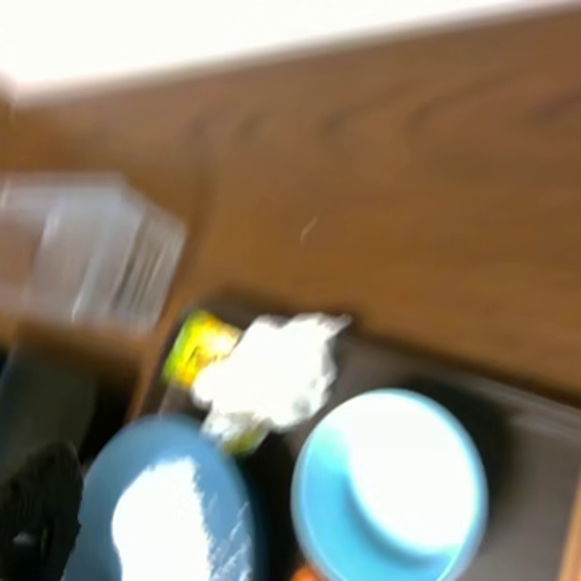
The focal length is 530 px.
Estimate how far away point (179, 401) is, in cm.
49.0
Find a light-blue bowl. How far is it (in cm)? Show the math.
Pixel: (376, 494)
Endpoints: (292, 484), (486, 484)
Size in pixels = 486 − 292 = 194 px
Real size ≈ 12.4 cm
Depth = focal length × real size ÷ size in pixels = 530 × 12.4 ÷ 194 = 33.9 cm
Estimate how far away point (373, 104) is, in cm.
48.1
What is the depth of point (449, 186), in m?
0.415
